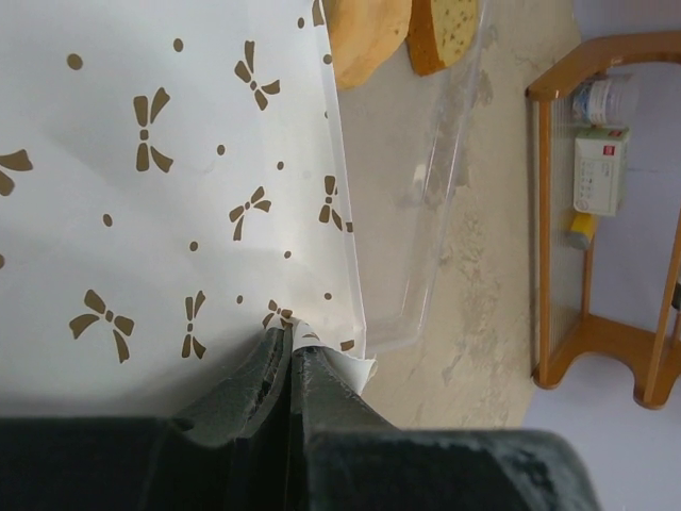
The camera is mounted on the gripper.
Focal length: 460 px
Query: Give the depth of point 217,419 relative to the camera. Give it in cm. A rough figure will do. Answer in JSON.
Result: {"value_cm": 7}
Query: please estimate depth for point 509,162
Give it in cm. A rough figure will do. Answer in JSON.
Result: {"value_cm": 53}
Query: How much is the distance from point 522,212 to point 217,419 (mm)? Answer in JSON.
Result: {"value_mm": 582}
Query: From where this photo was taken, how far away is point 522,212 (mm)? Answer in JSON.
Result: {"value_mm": 593}
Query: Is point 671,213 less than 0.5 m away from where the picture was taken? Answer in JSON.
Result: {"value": false}
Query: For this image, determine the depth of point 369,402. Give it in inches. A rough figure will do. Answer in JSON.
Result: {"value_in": 17}
